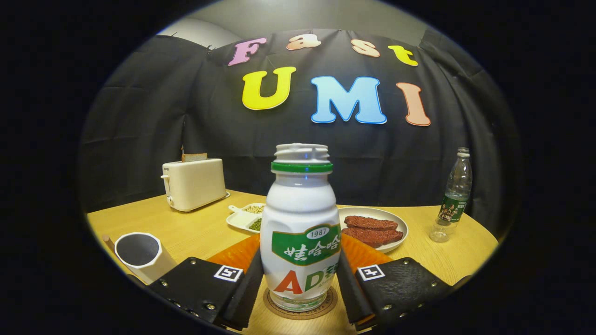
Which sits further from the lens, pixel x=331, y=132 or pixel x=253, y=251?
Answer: pixel x=331, y=132
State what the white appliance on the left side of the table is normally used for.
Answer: Toasting bread.
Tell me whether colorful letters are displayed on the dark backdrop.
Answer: Yes, they are.
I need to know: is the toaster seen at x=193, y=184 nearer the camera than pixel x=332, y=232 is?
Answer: No
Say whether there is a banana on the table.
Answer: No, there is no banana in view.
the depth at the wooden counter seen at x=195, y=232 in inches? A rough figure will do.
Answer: 11
